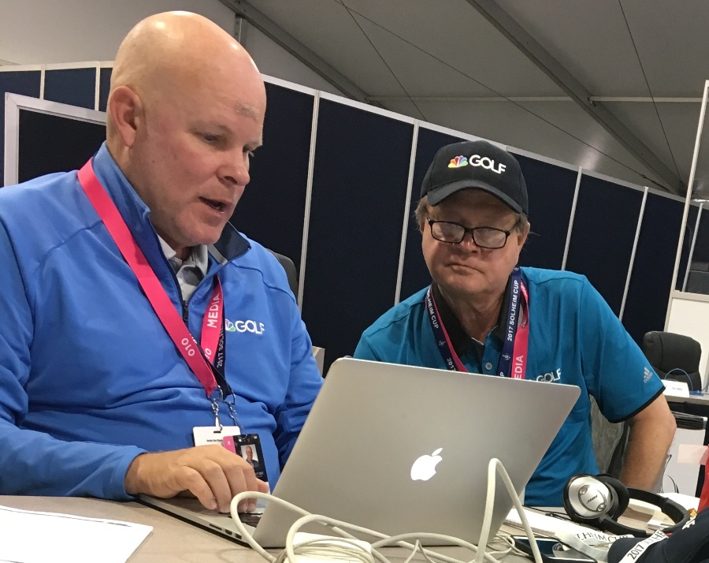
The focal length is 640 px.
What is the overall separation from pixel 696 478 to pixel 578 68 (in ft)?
21.5

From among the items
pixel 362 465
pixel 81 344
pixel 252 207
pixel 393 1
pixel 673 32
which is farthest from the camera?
pixel 393 1

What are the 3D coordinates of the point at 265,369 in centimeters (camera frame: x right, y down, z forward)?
(-18, 18, 133)

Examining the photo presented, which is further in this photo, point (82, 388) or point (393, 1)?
point (393, 1)

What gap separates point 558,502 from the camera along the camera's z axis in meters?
1.56

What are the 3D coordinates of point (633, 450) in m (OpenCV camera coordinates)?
(0.71, 0.43, 1.63)

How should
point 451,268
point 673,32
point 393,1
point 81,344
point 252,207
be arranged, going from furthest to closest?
point 393,1 > point 673,32 > point 252,207 > point 451,268 > point 81,344

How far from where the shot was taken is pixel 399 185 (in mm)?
4812

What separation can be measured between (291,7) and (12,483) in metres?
9.26

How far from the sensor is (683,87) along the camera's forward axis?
7547mm

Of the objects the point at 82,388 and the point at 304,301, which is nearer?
the point at 82,388

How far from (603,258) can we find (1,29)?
22.1 ft

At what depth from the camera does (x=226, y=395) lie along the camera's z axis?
1239mm

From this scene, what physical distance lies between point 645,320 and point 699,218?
1.42 m

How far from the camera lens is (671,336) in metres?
3.56

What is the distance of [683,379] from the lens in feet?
11.6

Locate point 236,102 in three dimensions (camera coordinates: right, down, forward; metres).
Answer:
(-0.23, -0.35, 1.26)

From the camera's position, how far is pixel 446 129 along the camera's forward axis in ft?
16.4

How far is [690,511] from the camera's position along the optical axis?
3.87 feet

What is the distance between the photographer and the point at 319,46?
9.90 meters

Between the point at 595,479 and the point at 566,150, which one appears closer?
the point at 595,479

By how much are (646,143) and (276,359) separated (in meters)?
8.85

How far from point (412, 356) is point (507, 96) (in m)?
8.33
